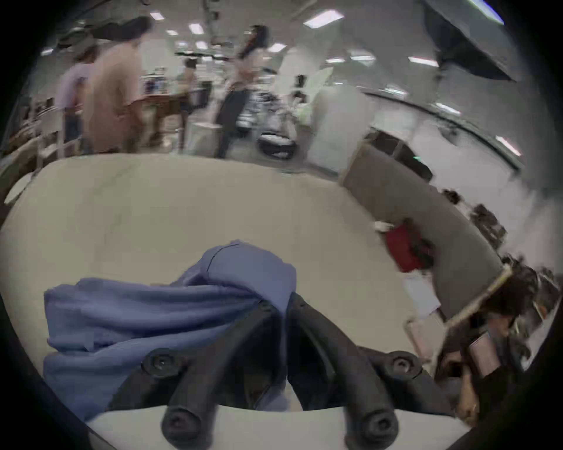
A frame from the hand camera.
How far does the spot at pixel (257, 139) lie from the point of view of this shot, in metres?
2.55 m

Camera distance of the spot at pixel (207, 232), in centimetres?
39 cm

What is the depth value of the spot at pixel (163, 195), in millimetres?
425 mm

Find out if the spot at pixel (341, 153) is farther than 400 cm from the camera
No

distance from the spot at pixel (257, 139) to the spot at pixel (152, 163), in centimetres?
233 cm

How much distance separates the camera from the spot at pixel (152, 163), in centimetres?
54 cm

